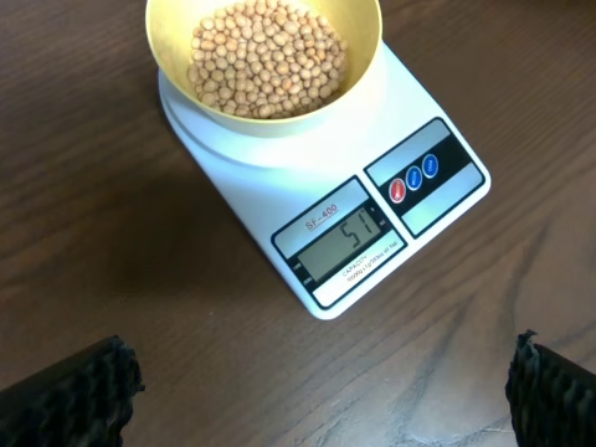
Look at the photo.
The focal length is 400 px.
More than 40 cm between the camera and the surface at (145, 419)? No.
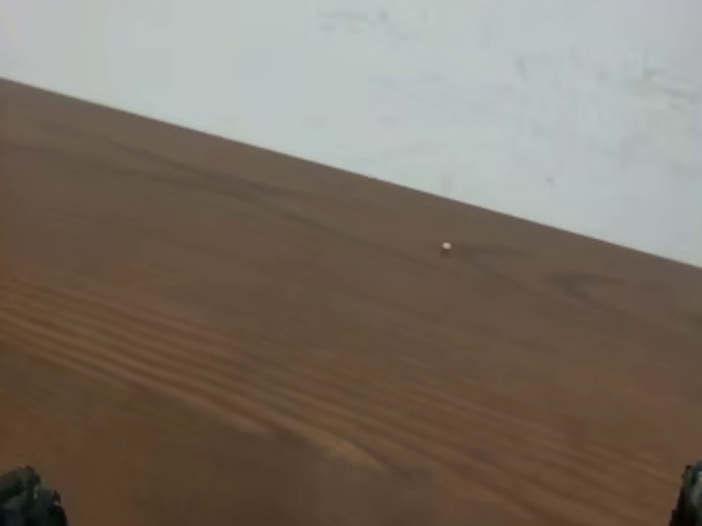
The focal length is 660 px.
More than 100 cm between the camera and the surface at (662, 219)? No.
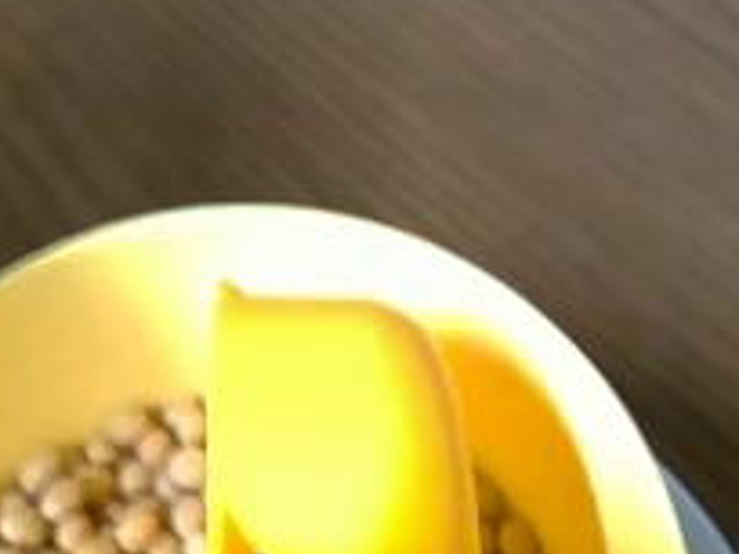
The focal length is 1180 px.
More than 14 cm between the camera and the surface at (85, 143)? Yes.
